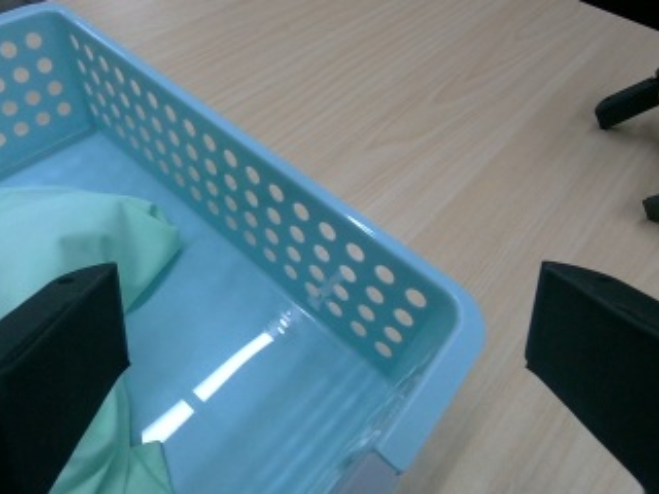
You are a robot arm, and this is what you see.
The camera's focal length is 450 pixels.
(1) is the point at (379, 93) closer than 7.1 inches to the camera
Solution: No
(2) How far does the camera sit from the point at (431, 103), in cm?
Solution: 36.6 centimetres
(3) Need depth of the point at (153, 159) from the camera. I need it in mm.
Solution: 263 millimetres
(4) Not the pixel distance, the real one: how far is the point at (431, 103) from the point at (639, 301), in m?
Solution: 0.315 metres
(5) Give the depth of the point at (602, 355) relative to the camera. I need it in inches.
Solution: 3.1 inches
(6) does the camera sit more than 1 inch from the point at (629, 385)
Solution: Yes
